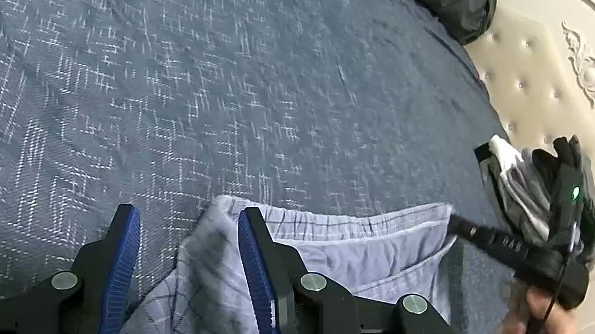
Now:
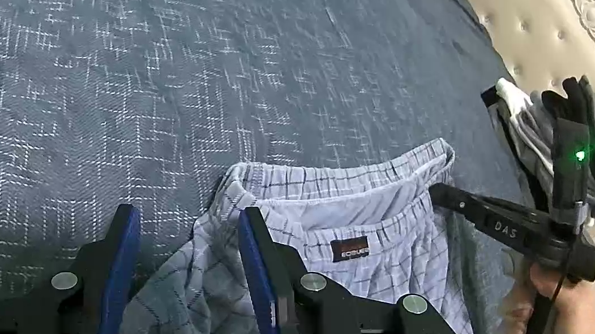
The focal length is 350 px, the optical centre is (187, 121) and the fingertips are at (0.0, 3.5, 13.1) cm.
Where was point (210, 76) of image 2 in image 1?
[239, 127]
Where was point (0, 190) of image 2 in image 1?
[62, 212]
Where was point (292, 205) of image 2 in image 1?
[300, 242]
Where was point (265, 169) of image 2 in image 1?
[277, 211]
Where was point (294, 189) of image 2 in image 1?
[300, 228]
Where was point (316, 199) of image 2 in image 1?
[320, 239]
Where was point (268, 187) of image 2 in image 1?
[278, 224]
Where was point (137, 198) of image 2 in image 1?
[177, 228]
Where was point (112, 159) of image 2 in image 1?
[159, 194]
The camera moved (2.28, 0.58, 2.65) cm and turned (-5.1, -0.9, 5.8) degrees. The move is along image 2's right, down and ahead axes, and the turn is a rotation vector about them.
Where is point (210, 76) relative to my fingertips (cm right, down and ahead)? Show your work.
Match in image 1: (239, 127)
Lens distortion: small
With the camera's turn undone = (239, 127) rotated by (5.1, 0.9, -5.8) degrees = (244, 90)
Parallax in x = 244 − 210 = 34 px
Pixels from centre = 244 − 187 = 57 px
Depth = (focal length × move right − pixels from centre × move ahead) ÷ parallax = (350 × 2.28 − 57 × 2.65) ÷ 34 = (798 − 151.05) ÷ 34 = 646.95 ÷ 34 = 19.0 cm
Right of the camera = (x − centre x) × depth ÷ focal length = (210 − 187) × 19.0 ÷ 350 = 1.2 cm
Down from the camera = (y − centre y) × depth ÷ focal length = (76 − 121) × 19.0 ÷ 350 = -2.4 cm
From the fingertips = (right, down, depth) − fingertips = (1.2, -2.4, 19.0) − (0.0, 3.5, 13.1) = (1.2, -5.9, 5.9) cm
Would the fingertips close on that exact spot? no
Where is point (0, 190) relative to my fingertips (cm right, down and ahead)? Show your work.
Match in image 1: (62, 212)
Lens distortion: too large to triangulate
Estimated depth ≈ 11.7 cm
Right of the camera ≈ -7.1 cm
Down from the camera ≈ 2.6 cm
From the fingertips = (right, down, depth) − fingertips = (-7.1, 2.6, 11.7) − (0.0, 3.5, 13.1) = (-7.1, -0.9, -1.4) cm
Would the fingertips close on that exact spot? no
